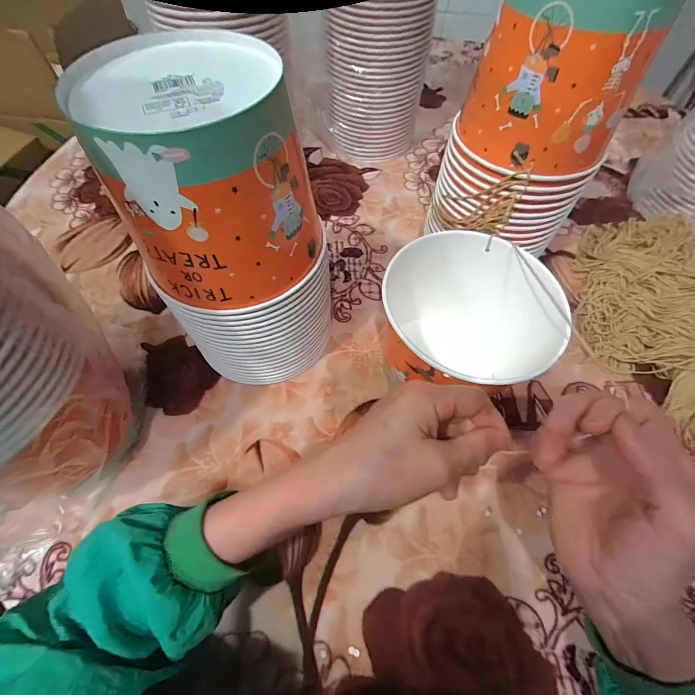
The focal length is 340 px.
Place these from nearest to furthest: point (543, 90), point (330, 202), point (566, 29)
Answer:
1. point (566, 29)
2. point (543, 90)
3. point (330, 202)

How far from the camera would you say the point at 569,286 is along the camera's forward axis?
1.617 feet

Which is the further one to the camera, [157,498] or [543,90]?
[157,498]

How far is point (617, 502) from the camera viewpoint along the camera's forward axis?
21.5 cm

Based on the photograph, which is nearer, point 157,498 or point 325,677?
point 325,677

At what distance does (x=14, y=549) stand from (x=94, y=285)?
319 millimetres

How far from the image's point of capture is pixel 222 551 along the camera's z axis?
21.4cm

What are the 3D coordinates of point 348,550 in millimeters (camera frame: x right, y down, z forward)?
(1, 190, 320)

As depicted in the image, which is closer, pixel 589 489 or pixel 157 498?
pixel 589 489

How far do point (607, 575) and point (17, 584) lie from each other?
456mm

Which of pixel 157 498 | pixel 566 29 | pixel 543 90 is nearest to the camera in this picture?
pixel 566 29

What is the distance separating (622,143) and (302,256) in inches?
30.58

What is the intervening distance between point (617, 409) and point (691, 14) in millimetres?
1449

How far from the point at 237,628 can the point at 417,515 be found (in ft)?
0.60

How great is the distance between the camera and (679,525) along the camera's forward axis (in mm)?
177

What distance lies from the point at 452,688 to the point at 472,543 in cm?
10.7

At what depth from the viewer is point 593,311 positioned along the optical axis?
431 millimetres

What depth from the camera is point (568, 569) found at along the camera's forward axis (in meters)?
0.22

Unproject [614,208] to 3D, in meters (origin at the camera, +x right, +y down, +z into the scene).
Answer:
(0.438, -0.228, 0.561)

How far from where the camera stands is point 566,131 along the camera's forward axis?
300 millimetres

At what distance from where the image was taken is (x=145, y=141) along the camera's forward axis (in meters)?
0.17

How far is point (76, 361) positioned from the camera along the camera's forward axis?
0.842 ft

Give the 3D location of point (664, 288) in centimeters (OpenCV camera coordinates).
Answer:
(38.2, -7.1, 41.2)
